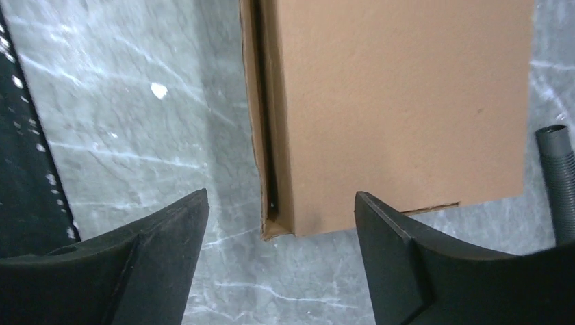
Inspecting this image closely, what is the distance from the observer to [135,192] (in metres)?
0.21

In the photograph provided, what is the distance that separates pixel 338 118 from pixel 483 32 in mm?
117

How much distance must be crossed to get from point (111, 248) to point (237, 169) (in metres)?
0.15

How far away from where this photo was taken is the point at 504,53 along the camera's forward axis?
7.76 inches

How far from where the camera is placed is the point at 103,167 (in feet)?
0.66

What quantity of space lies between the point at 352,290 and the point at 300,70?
20.3 cm

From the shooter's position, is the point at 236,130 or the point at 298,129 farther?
the point at 236,130

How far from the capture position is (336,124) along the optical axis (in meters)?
0.17

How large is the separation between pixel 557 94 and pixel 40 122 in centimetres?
45.0

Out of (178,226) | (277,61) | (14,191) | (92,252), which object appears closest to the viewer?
(92,252)

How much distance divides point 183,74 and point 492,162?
22.6 centimetres

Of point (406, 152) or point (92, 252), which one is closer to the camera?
point (92, 252)

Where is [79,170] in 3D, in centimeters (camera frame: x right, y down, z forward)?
(-13.7, 0.5, 19.7)

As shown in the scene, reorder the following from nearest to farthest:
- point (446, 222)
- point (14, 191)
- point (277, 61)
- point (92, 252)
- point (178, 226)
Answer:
point (92, 252) < point (178, 226) < point (277, 61) < point (14, 191) < point (446, 222)

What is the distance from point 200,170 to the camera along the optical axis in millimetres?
217

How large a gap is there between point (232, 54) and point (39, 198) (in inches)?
6.20

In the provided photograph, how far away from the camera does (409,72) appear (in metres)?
0.18

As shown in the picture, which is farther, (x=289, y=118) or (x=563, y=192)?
(x=563, y=192)

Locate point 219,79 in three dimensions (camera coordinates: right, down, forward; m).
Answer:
(-0.048, -0.059, 0.211)

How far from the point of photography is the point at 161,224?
0.323 ft

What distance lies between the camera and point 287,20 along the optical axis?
0.16 meters

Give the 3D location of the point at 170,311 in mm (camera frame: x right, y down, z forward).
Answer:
(-41, 53, 105)

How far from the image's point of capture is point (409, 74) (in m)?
0.18
